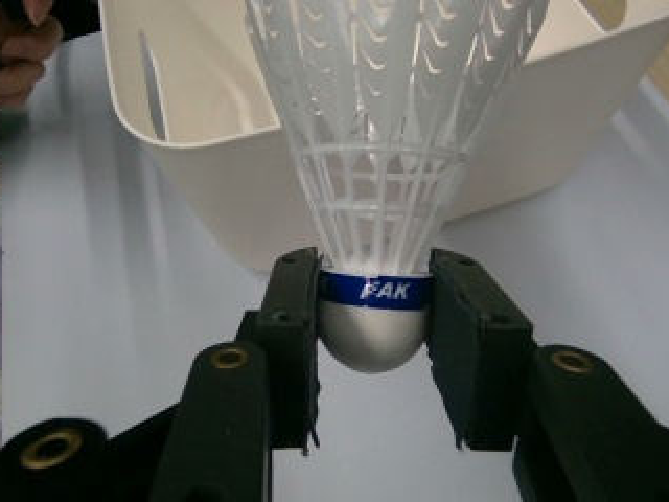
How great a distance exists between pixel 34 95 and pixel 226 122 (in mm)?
182

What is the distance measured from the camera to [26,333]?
0.976ft

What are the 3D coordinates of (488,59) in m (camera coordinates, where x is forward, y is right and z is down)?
(0.075, 0.025, -0.031)

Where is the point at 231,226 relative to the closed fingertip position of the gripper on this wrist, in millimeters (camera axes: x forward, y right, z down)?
(126, -62, -19)

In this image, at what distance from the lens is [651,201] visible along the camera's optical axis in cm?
31.0

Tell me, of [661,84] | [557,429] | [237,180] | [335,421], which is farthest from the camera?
[661,84]

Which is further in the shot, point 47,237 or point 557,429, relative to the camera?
point 47,237

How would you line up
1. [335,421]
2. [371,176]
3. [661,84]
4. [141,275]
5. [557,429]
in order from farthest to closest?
[661,84] > [141,275] > [335,421] > [371,176] > [557,429]

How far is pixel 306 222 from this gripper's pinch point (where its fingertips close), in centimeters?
13.9

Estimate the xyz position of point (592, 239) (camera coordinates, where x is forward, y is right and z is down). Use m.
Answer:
(0.301, 0.170, -0.008)

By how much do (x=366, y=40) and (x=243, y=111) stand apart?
0.31 m

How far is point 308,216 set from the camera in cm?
24.2

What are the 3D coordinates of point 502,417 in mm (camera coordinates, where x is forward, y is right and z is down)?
(74, 27, 27)

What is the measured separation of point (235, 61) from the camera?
0.34 metres

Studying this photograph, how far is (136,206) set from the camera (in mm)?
335

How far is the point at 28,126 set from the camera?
37.1 cm

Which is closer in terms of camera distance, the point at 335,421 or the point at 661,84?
the point at 335,421

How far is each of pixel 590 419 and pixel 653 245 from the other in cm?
30.0

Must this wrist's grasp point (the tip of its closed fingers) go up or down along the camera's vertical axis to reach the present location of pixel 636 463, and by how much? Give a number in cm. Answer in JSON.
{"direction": "down", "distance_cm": 1.6}

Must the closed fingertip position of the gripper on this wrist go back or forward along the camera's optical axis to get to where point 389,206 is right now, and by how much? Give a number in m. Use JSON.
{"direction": "back", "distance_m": 0.029}

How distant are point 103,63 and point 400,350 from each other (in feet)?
1.37

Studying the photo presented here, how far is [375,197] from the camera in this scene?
0.08 m

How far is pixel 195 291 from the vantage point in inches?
11.93

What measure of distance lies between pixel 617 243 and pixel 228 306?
25.8 cm

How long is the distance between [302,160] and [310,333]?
0.03m

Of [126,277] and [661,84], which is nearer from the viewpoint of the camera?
[126,277]

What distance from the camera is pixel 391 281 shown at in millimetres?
88
